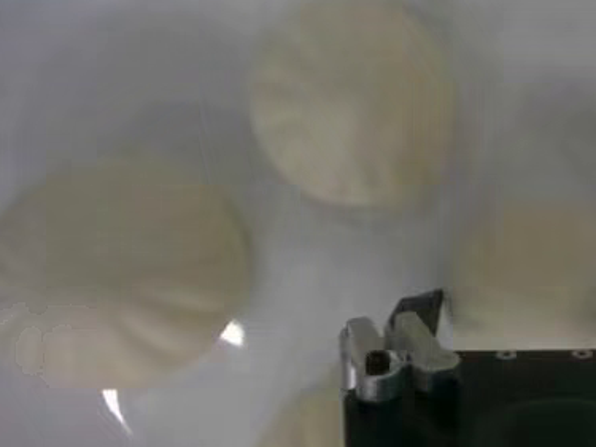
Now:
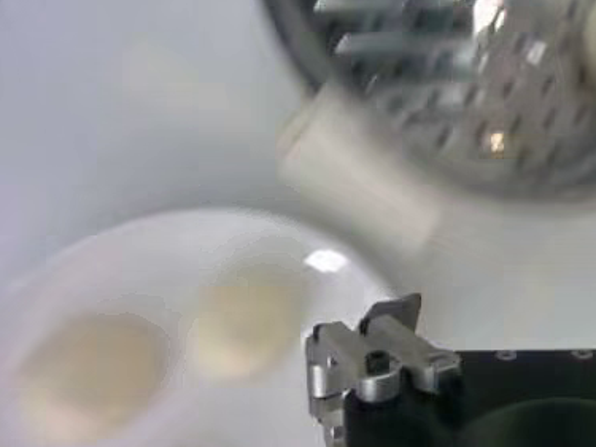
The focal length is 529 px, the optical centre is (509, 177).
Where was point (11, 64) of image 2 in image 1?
out of view
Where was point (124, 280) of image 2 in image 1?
[111, 86]
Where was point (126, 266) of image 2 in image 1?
[101, 57]
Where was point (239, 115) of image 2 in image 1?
out of view
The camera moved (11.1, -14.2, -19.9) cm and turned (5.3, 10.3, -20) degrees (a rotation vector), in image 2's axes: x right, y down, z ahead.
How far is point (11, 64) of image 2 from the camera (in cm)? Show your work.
Match in image 1: out of view, so can't triangulate
Estimated depth ≈ 34.3 cm
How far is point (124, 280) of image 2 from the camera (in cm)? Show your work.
Match in image 1: (111, 86)
Lens distortion: small
Without the rotation = (111, 86) rotated by (-5.3, -10.3, 20) degrees = (11, -41)
Shift in y = -41 - 280 = -321 px
Pixels from centre = -41 - 177 = -218 px
Depth = (focal length · move down - pixels from centre · move ahead) / shift = (529 · (-14.2) - (-218) · (-19.9)) / (-321) = (-7511.8 - 4338.2) / (-321) = -11850 / (-321) = 36.9 cm
